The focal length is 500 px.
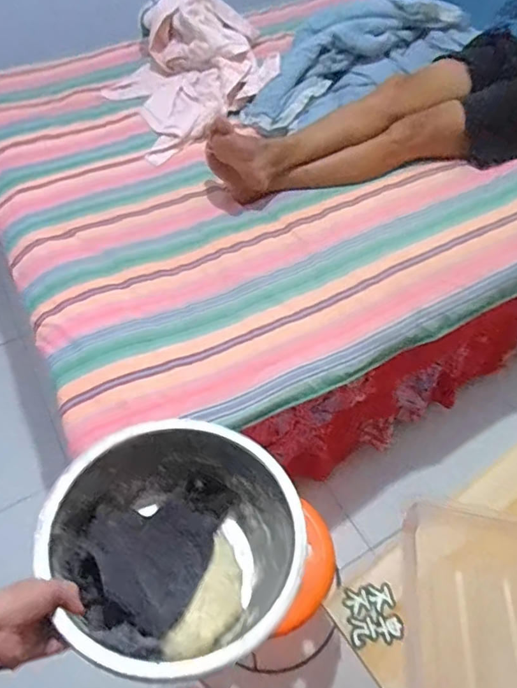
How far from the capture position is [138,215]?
133.3 cm

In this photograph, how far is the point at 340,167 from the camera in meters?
1.33

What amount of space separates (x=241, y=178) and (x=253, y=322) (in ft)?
1.28

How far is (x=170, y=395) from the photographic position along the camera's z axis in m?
0.99

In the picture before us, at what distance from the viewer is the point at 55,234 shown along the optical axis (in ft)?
4.18

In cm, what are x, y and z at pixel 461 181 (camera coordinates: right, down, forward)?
(53.2, -42.5, 132.3)

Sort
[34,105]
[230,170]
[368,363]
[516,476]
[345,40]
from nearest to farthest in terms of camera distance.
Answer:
[516,476] < [368,363] < [230,170] < [345,40] < [34,105]

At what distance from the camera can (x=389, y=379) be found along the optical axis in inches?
45.25

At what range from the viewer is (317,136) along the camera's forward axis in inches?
51.65

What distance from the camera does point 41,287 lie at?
120.0cm

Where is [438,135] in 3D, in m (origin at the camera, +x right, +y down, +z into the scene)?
(0.478, -0.553, 1.340)

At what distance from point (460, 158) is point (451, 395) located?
0.65 metres

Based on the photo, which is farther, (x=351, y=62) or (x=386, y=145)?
(x=351, y=62)

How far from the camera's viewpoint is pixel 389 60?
1.52m

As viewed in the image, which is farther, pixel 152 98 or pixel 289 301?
pixel 152 98

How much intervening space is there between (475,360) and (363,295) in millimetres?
427

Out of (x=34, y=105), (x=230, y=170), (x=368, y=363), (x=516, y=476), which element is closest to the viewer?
(x=516, y=476)

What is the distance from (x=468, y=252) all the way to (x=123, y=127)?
1098 mm

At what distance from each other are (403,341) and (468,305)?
0.584 feet

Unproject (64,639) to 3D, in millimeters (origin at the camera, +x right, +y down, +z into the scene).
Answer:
(-185, 283, 480)

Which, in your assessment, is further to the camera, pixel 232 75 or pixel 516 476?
pixel 232 75

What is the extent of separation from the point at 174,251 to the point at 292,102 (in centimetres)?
60.4

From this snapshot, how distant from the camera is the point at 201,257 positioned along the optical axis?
48.38 inches
